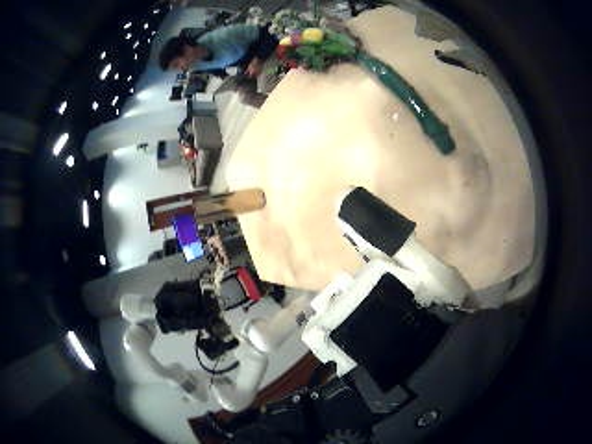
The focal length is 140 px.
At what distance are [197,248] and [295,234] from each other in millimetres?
2071

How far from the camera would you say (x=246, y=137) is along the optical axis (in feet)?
1.929

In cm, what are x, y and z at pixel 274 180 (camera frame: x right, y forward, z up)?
(-6.3, 51.4, 14.4)

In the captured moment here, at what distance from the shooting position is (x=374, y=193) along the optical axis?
28.0 centimetres

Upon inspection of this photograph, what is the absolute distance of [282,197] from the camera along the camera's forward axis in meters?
0.506

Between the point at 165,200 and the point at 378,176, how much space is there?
174.57 inches

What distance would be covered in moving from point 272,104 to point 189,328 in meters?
0.713

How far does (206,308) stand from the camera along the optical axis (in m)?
0.254

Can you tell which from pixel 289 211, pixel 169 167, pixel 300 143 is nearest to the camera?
pixel 300 143

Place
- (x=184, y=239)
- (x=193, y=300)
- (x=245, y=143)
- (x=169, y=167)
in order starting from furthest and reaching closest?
1. (x=169, y=167)
2. (x=184, y=239)
3. (x=245, y=143)
4. (x=193, y=300)

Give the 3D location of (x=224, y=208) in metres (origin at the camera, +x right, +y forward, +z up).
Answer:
(-0.239, 0.473, 0.038)

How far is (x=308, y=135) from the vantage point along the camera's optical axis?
0.366m

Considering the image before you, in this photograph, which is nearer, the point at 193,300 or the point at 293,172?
the point at 193,300

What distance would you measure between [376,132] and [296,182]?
26.7 centimetres

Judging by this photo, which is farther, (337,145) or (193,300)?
(337,145)

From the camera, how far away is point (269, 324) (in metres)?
0.406

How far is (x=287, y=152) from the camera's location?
43.6cm

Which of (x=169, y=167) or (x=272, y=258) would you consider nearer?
(x=272, y=258)

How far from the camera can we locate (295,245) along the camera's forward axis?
51.6 cm

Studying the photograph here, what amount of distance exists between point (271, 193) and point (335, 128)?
335 millimetres

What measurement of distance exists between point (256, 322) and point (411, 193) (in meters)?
0.584

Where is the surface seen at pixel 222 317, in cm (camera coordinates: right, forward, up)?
(-17.5, 28.8, -25.3)

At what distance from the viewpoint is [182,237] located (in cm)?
162.5
